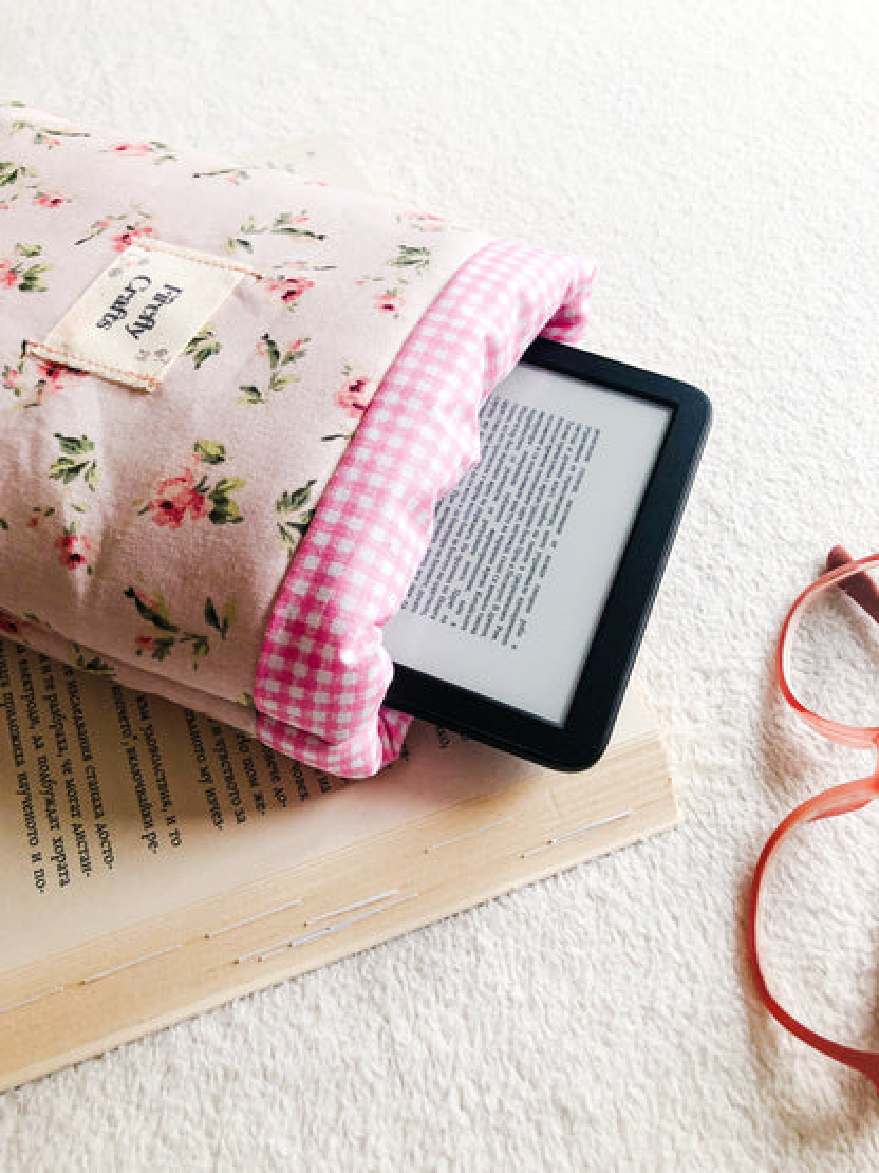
the pink fabric fold vs the point at (510, 408) nearer camera	The pink fabric fold
the point at (345, 442) depth value	0.397 m
distance camera to the white fabric label tag	0.420 m
the black e-reader camera depth	0.427 m
the point at (806, 594) depth (from camera)	0.466 m
the point at (284, 793) z distance from camera	0.438 m
